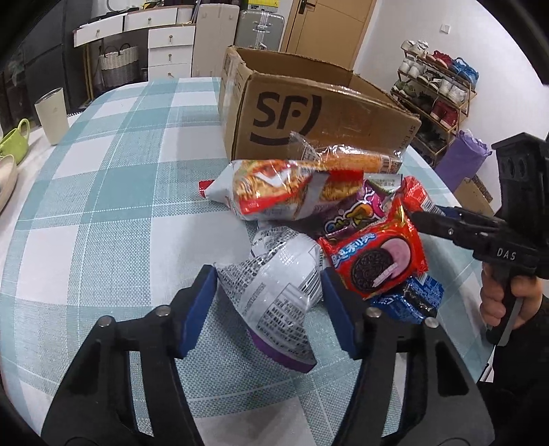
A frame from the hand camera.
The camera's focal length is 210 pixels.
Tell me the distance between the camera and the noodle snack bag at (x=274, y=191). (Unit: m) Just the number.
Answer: 0.124
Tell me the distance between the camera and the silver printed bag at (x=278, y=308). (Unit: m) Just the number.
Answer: 0.093
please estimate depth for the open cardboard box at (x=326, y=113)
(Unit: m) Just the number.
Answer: 0.156
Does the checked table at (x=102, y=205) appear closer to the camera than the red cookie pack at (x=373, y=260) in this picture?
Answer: No.
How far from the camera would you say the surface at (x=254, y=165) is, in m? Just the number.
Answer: 0.133
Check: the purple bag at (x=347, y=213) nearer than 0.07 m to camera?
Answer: No.
